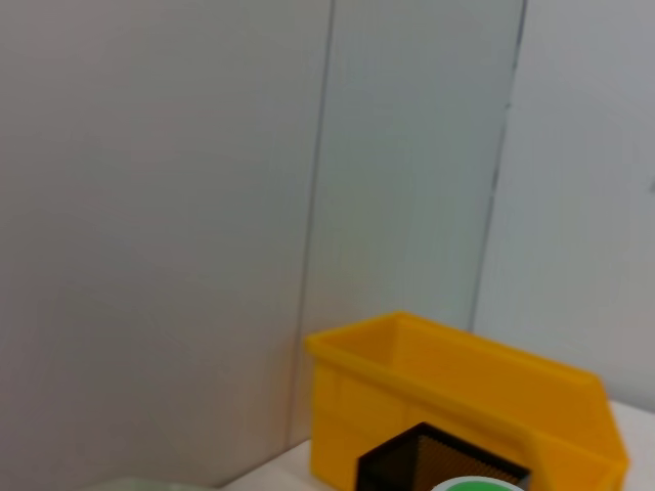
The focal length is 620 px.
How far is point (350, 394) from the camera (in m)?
0.468
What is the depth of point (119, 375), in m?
0.385
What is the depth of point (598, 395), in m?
0.479
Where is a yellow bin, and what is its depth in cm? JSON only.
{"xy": [450, 404], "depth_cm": 41.1}
